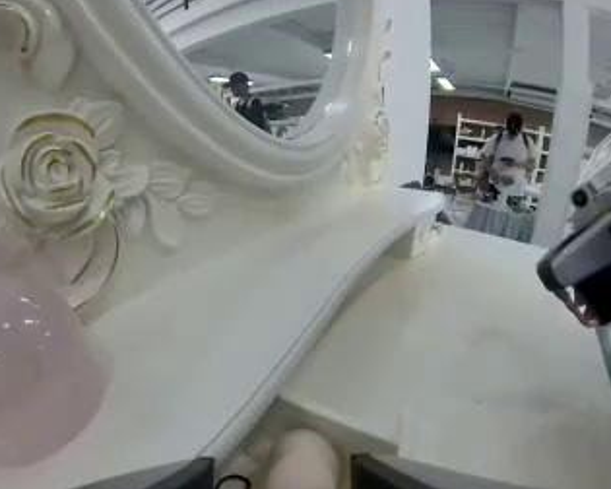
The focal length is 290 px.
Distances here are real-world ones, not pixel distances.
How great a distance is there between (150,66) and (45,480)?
0.23 meters

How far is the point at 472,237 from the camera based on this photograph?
0.65 metres

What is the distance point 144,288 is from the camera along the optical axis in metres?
0.20

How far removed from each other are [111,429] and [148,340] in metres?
0.06

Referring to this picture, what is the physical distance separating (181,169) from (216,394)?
17.3 centimetres

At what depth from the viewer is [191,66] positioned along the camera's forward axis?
0.644 feet

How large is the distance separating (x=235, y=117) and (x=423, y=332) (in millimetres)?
284

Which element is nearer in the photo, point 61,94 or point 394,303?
point 61,94

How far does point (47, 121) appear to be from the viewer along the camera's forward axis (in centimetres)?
12.3

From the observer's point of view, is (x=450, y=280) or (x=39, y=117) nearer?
(x=39, y=117)

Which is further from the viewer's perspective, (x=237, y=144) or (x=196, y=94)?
(x=237, y=144)

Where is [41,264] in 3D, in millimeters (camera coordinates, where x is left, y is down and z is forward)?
(145, 3, 127)

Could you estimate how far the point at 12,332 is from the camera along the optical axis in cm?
7.9

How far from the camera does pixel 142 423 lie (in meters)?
0.10

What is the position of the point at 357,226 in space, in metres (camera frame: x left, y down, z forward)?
(-0.064, -0.023, 0.366)

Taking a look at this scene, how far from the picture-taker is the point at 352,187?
1.653ft

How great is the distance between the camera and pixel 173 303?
0.19 m

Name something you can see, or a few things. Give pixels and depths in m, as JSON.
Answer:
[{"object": "round pink perfume bottle", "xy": [6, 367], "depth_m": 0.071}]
